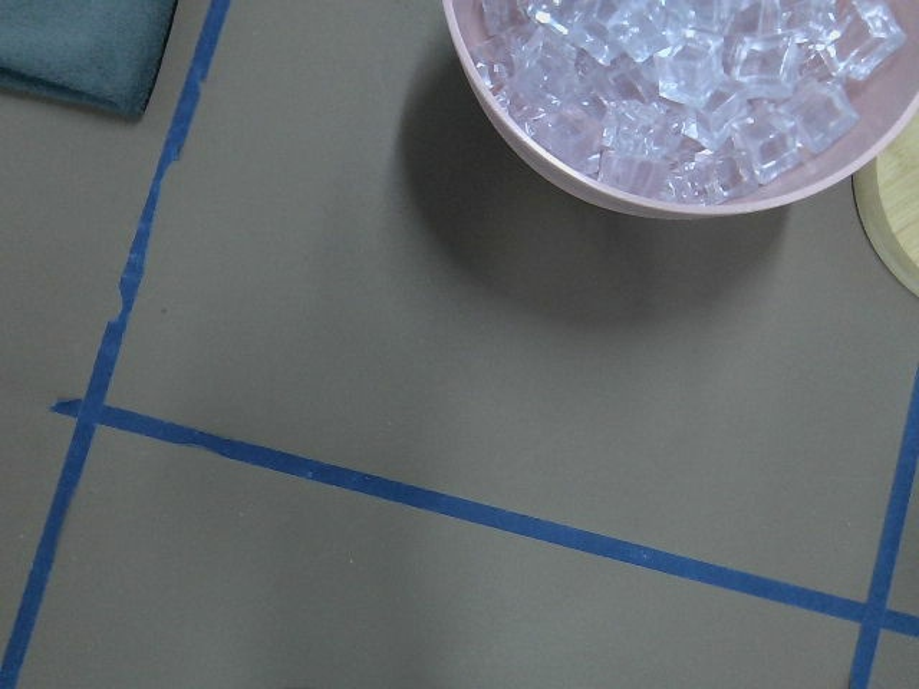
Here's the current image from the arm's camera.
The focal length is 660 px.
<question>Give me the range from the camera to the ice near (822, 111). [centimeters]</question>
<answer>28.5cm.</answer>
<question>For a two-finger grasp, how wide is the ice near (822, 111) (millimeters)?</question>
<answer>Maybe 27mm.</answer>
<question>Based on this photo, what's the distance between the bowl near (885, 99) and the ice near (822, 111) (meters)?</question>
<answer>Looks like 0.024m.</answer>
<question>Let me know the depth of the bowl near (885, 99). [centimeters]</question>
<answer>It's about 26.9cm away.</answer>
